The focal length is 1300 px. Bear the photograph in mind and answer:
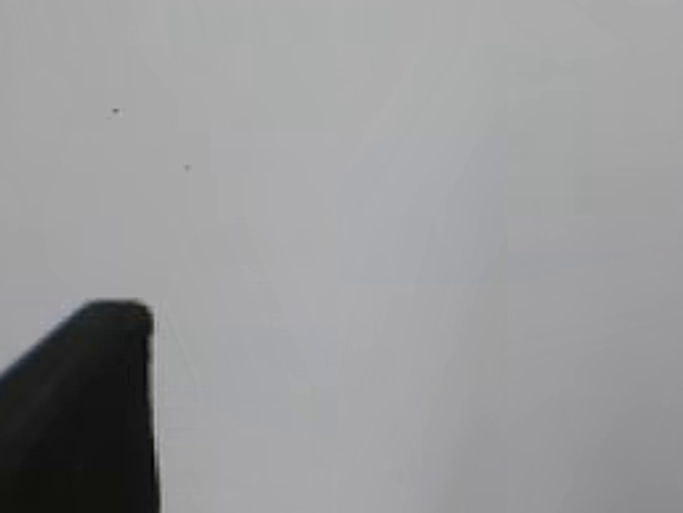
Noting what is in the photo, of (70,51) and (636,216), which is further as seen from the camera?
(70,51)

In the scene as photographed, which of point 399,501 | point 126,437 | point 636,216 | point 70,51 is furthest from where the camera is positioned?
point 70,51

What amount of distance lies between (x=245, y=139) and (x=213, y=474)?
0.338 ft

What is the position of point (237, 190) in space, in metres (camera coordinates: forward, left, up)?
(0.386, 0.030, 0.020)

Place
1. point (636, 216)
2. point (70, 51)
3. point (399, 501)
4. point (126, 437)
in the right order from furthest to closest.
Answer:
point (70, 51)
point (636, 216)
point (399, 501)
point (126, 437)

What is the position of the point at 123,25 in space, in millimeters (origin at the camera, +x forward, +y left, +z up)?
(421, 69, 73)

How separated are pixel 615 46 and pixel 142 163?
5.88 inches

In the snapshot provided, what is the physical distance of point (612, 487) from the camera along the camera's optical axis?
1.088 feet

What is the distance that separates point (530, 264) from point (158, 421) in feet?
0.35

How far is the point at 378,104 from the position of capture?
39.8 centimetres

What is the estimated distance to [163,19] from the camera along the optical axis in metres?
0.42

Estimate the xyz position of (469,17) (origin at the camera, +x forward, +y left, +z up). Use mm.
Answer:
(413, -40, 77)

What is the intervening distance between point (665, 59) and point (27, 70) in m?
0.20

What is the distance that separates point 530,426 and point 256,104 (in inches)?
5.18

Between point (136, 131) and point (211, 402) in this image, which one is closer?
point (211, 402)

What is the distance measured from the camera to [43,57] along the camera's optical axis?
0.42m

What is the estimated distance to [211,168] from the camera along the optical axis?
390 mm

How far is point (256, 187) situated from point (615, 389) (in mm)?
119

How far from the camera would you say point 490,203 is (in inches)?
14.82

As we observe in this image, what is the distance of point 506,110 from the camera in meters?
0.39

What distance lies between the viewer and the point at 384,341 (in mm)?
358

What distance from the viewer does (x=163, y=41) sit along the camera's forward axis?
1.366ft

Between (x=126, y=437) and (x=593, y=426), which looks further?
(x=593, y=426)
